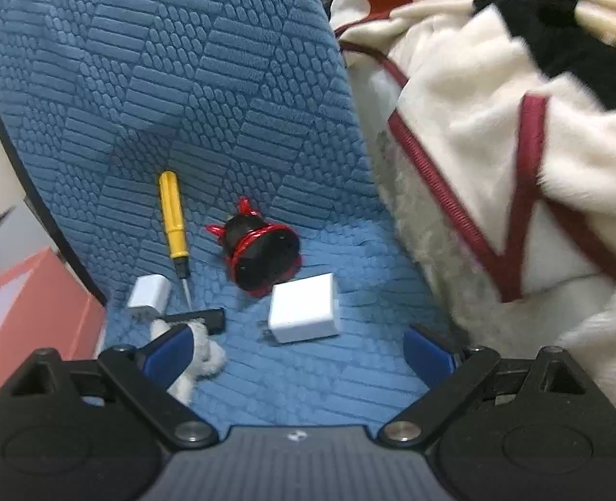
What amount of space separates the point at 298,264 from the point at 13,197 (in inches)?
14.64

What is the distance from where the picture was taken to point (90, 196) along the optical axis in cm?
34.0

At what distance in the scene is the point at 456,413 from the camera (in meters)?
0.063

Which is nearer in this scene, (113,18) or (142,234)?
(113,18)

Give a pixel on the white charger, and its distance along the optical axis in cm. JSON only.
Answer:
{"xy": [302, 315], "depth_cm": 28.7}

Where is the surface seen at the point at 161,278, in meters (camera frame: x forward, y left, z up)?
(0.394, 0.173, -0.033)

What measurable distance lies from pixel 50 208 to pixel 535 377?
445 mm

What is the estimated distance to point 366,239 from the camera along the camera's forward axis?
37.3 centimetres

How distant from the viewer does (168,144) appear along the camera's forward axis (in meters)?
0.329

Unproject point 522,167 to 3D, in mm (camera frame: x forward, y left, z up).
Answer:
(128, -91, 35)

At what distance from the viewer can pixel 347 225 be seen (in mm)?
399

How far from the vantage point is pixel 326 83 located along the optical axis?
31.1 centimetres

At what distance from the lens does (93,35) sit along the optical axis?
9.97 inches

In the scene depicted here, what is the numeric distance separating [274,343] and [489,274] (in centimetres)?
20.5

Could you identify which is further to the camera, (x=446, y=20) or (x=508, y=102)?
(x=446, y=20)

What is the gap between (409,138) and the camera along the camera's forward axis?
21.1 centimetres

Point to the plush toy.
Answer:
(197, 363)

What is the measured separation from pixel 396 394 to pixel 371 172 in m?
0.231

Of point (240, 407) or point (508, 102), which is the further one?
point (240, 407)
